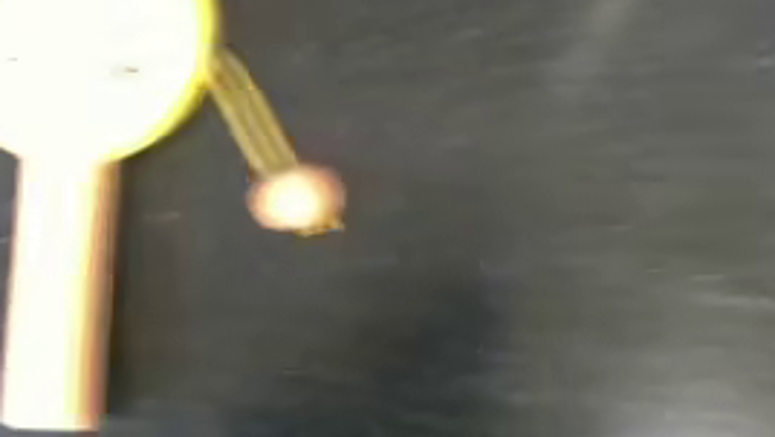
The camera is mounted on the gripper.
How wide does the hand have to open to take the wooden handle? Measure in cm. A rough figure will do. 2 cm
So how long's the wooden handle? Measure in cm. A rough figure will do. 6 cm
